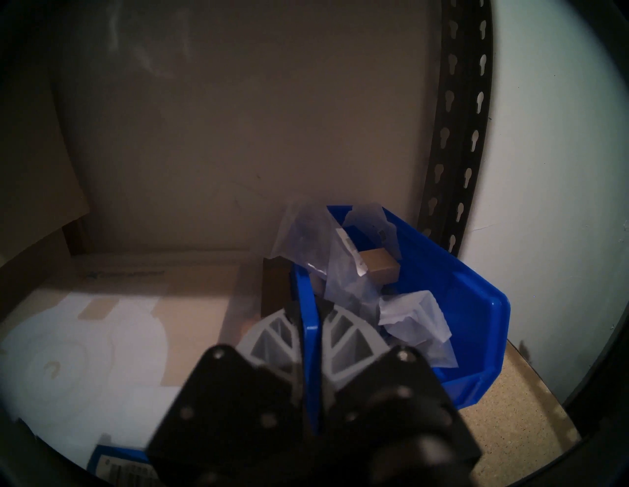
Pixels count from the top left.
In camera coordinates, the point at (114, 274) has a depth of 7 inches.
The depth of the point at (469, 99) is 8 inches.
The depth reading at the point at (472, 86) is 8 inches.
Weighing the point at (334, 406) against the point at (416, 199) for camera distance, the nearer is the point at (334, 406).
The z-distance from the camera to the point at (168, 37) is 7 inches.
